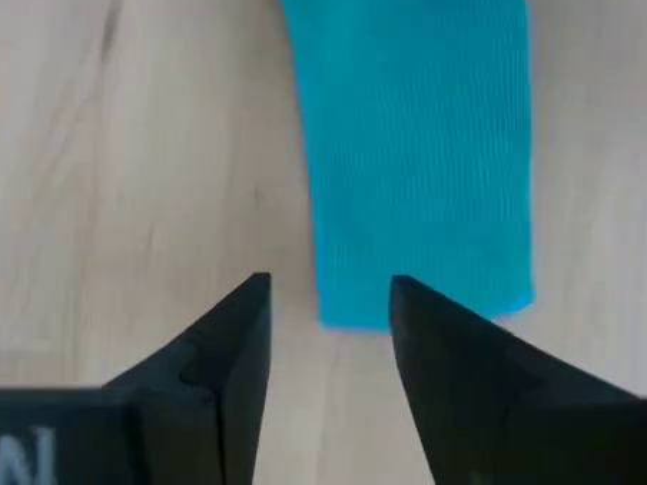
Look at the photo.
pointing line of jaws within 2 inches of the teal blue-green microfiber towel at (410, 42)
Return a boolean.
False

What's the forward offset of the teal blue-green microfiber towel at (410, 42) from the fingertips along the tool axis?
Approximately 4.1 inches

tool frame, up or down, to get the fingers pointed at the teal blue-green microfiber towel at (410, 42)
Up

